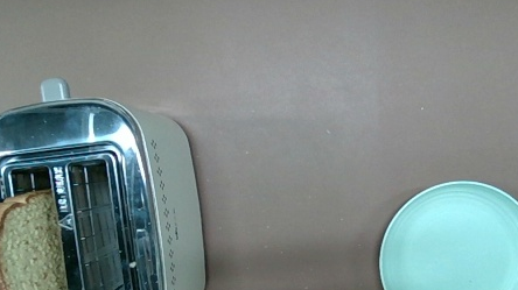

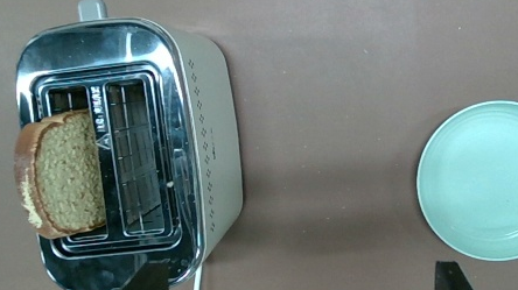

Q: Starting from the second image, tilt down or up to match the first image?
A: Up.
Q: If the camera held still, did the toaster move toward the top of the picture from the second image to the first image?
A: No.
